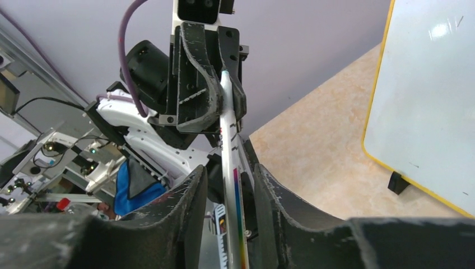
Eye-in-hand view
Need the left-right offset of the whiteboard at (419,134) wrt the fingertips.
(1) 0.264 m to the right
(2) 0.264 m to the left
(1)
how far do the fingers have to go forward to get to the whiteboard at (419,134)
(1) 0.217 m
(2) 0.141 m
(2)
